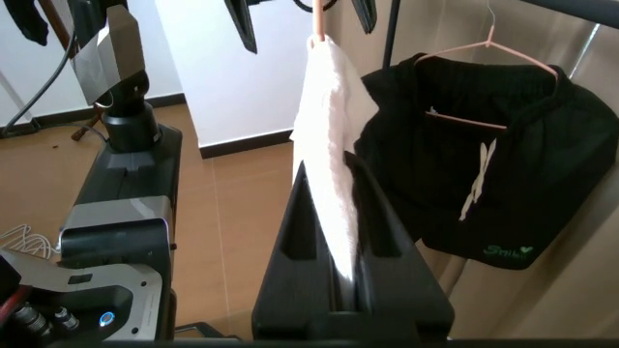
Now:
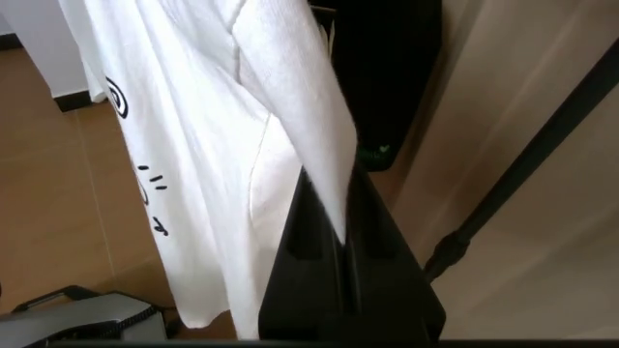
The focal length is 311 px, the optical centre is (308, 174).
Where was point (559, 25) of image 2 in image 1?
out of view
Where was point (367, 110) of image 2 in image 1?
[514, 216]
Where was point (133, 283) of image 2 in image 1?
[244, 327]
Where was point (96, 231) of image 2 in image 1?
[218, 270]
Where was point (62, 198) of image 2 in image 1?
[195, 234]
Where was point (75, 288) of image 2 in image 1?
[204, 325]
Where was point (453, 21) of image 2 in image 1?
out of view
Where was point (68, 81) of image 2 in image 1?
[212, 135]
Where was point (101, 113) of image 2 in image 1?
[231, 162]
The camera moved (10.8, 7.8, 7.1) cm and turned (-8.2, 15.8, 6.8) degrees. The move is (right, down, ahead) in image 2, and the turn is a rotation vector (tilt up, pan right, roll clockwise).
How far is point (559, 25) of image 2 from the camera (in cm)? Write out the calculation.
Same point in image 1: out of view, so can't triangulate
Depth by eye: about 37.5 cm
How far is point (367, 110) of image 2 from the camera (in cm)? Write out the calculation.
Same point in image 1: (514, 216)
Lens distortion: small
Corrected for the turn = (514, 216) rotated by (8.2, -15.8, -6.8) degrees = (407, 152)
Shift in y = 152 - 110 = 42 px
Pixels from centre = 152 - 174 = -22 px
Depth = (focal length * move down - pixels from centre * move ahead) / shift = (311 * 7.8 - (-22) * 7.1) / 42 = (2425.8 - (-156.2)) / 42 = 2582 / 42 = 61.5 cm
